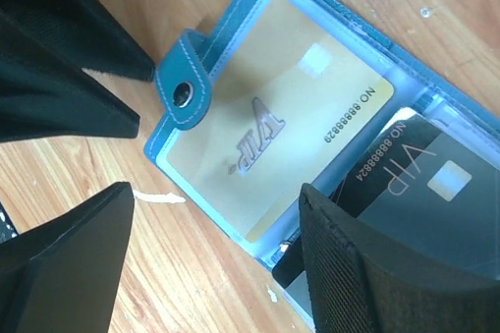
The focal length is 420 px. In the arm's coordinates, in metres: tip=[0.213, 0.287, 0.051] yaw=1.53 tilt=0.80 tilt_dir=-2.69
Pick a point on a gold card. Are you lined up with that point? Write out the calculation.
Gold card: at (300, 94)
Where the gripper would land if lowered vertically: (239, 176)
Offset right in the picture ≈ 0.025 m
Offset up in the picture ≈ 0.034 m
Picture right, in the arm's axes = (cos(yaw), sin(yaw)) = (cos(1.53), sin(1.53)) = (0.041, 0.999)
Picture up, in the arm's axes = (-sin(yaw), cos(yaw)) = (-0.999, 0.041)
Move = offset right × picture right + offset up × picture up = 0.025 × (0.041, 0.999) + 0.034 × (-0.999, 0.041) = (-0.033, 0.026) m
Target = tip + move = (0.213, 0.287) + (-0.033, 0.026) = (0.180, 0.313) m
Distance to move = √((-0.033)² + 0.026²) = 0.042 m
Lined up (within 0.02 m)? 0.042 ≥ 0.02, so no
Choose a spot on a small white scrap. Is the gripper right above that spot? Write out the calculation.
Small white scrap: at (149, 197)
Where the gripper would land if lowered vertically: (239, 176)
Offset right in the picture ≈ -0.054 m
Offset up in the picture ≈ -0.021 m
Picture right, in the arm's axes = (cos(yaw), sin(yaw)) = (cos(1.53), sin(1.53)) = (0.041, 0.999)
Picture up, in the arm's axes = (-sin(yaw), cos(yaw)) = (-0.999, 0.041)
Move = offset right × picture right + offset up × picture up = -0.054 × (0.041, 0.999) + (-0.021) × (-0.999, 0.041) = (0.019, -0.055) m
Target = tip + move = (0.213, 0.287) + (0.019, -0.055) = (0.232, 0.232) m
Distance to move = √(0.019² + (-0.055)²) = 0.058 m
Lined up (within 0.02 m)? 0.058 ≥ 0.02, so no
